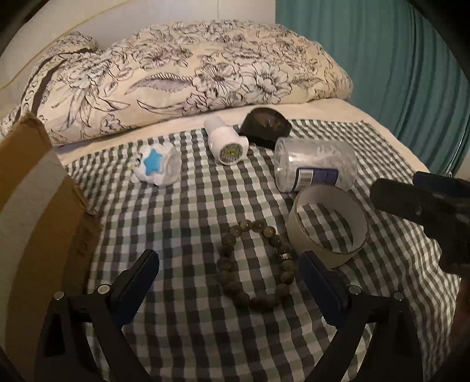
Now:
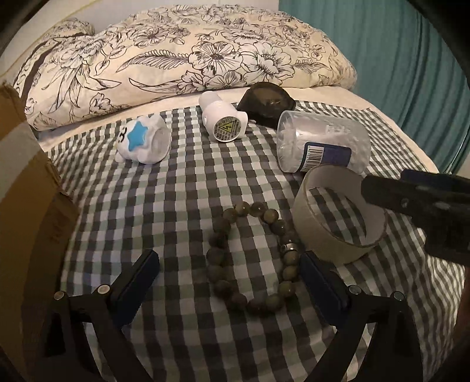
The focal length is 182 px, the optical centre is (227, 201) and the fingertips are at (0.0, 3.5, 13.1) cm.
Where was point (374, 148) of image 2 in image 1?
[365, 161]
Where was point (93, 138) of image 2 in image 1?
[107, 158]
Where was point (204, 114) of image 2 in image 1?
[210, 139]
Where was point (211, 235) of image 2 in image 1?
[220, 247]
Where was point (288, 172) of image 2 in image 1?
[284, 192]
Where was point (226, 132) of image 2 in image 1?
[229, 156]
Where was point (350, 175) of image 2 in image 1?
[337, 192]
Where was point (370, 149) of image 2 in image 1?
[359, 164]
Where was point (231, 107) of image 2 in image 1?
[233, 133]
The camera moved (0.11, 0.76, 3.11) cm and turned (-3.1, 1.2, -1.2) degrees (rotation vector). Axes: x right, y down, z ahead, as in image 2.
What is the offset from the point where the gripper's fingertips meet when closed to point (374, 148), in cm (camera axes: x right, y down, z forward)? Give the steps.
Same point in image 1: (365, 161)
Lens distortion: too large to triangulate
Depth ≈ 20.0 cm
Right of the camera ≈ 22.2 cm
Down from the camera ≈ -8.1 cm
From the fingertips = (right, down, depth) - fingertips = (22.2, -8.1, 20.0) - (0.0, 3.5, 13.1) = (22.2, -11.6, 6.9) cm
Between the fingers? no
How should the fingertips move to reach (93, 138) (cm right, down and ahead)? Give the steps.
Same point in image 1: (107, 158)
Lens distortion: too large to triangulate
Depth ≈ 21.6 cm
Right of the camera ≈ -21.3 cm
Down from the camera ≈ -10.0 cm
From the fingertips = (right, down, depth) - fingertips = (-21.3, -10.0, 21.6) - (0.0, 3.5, 13.1) = (-21.3, -13.5, 8.5) cm
Between the fingers? no
